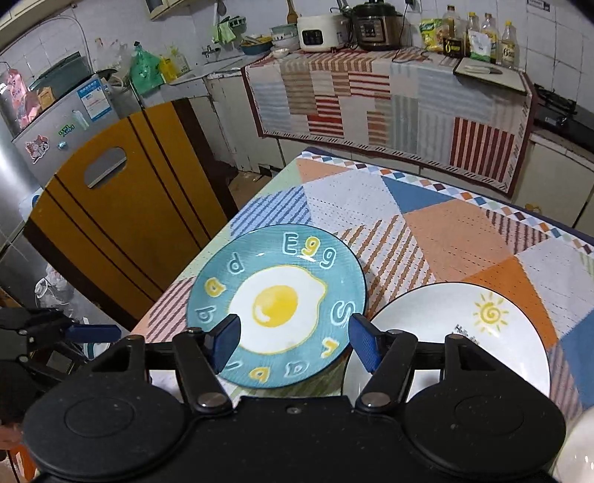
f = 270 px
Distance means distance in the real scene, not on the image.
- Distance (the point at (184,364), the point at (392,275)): 26.9 cm
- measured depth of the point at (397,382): 6.3 cm
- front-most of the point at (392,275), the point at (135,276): The point at (392,275)
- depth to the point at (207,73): 138.6 cm
